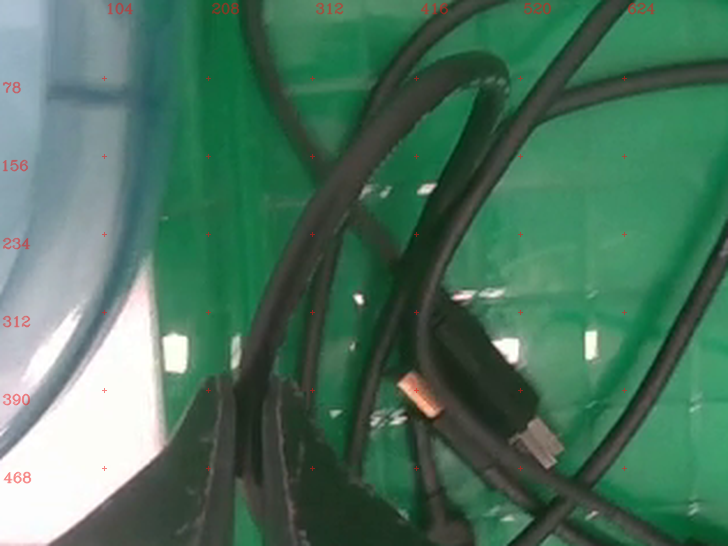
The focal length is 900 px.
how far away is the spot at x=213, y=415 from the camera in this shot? 0.125 meters
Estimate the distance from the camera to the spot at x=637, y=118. 0.223 meters
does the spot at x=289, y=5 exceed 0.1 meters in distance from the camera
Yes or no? yes
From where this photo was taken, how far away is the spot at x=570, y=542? 0.226 meters
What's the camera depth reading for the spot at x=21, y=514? 0.221 meters
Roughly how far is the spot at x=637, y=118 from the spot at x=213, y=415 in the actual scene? 0.141 meters
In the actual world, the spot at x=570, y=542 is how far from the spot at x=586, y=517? 0.008 meters
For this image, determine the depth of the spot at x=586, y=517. 0.229 meters
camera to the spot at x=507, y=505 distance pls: 0.226 meters
